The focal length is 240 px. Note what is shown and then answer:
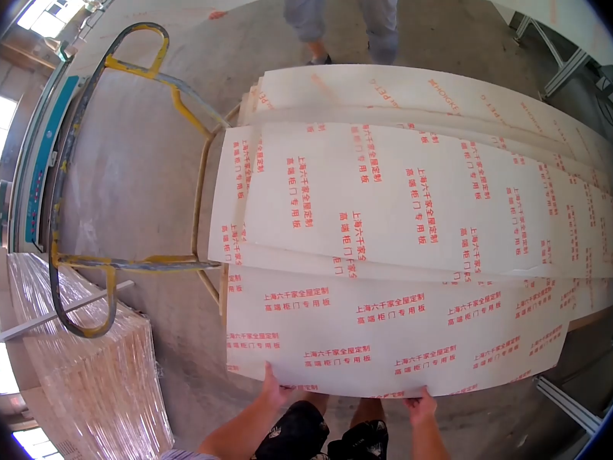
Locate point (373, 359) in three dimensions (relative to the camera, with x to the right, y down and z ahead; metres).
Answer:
(0.176, 0.344, 0.540)

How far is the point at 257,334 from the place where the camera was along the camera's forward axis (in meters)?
0.61

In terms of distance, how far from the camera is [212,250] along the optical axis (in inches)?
24.61

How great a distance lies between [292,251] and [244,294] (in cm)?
20.2

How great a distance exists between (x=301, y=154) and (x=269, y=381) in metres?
0.60

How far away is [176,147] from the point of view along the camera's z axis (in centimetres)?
117.0

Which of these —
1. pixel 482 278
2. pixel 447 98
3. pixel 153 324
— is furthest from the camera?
pixel 153 324

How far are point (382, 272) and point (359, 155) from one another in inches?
11.06

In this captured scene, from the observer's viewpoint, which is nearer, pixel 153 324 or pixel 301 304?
pixel 301 304

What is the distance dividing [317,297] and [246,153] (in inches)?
17.30

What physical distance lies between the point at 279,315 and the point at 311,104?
0.62 m

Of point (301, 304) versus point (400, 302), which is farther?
point (301, 304)

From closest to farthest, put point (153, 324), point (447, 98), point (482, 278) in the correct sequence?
point (482, 278)
point (447, 98)
point (153, 324)

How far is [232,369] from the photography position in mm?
624

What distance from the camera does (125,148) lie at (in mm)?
1219

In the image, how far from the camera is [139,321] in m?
1.07

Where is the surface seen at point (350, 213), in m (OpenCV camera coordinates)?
(0.099, -0.038, 0.531)

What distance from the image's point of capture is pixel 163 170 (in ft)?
3.86

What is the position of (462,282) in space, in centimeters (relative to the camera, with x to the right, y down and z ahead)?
(39.0, 13.5, 48.3)

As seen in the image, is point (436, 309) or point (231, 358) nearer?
point (436, 309)

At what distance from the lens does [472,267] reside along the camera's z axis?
45.6cm

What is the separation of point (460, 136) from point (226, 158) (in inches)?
26.03

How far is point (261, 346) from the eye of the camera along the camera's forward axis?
60.8 centimetres
